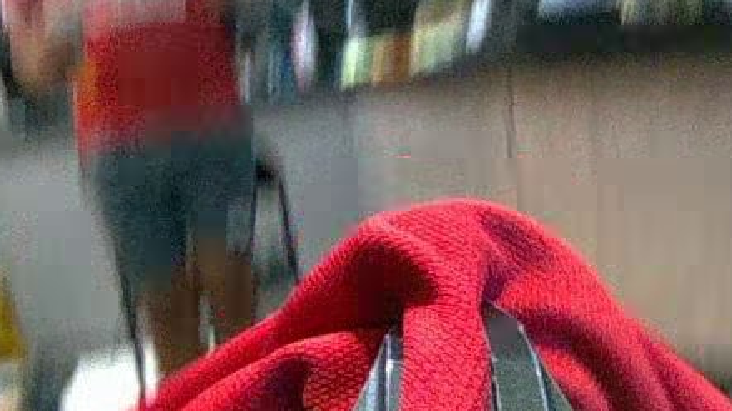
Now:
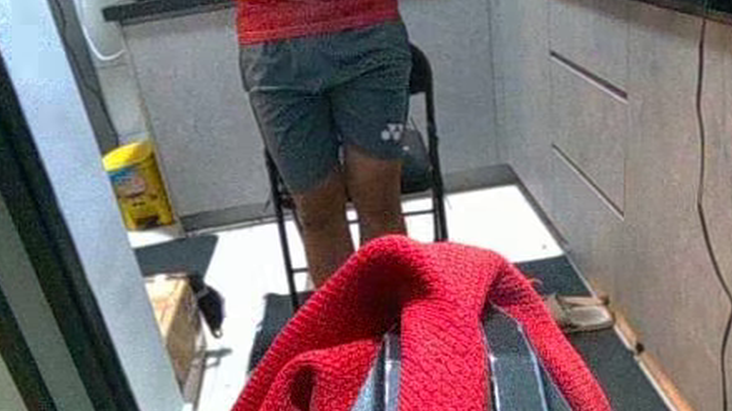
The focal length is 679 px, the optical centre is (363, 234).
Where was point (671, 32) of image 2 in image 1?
[492, 105]
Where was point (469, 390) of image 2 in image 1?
on the gripper
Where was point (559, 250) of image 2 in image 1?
hidden
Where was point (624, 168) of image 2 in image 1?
hidden
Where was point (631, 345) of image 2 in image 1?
out of view
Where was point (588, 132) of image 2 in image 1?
hidden
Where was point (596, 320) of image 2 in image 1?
out of view
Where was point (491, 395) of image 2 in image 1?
on the gripper
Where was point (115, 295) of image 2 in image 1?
out of view
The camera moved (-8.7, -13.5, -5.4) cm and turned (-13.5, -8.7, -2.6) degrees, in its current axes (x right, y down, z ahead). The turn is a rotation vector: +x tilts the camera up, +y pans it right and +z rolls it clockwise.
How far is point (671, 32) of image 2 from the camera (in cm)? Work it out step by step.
Match in image 1: (492, 105)
Lens distortion: small
Without the rotation = (492, 105) rotated by (13.5, 8.7, 2.6) degrees = (629, -73)
Disparity in y = -73 − 32 = -105 px
Pixels from centre = -73 − 234 = -307 px
Depth = (focal length × move down − pixels from centre × move ahead) / disparity = (679 × (-13.5) − (-307) × (-5.4)) / (-105) = (-9166.5 − 1657.8) / (-105) = -10824.3 / (-105) = 103.1 cm
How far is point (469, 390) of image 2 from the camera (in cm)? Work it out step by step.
Match in image 1: it moves with the camera, so can't triangulate
Depth ≈ 7.9 cm
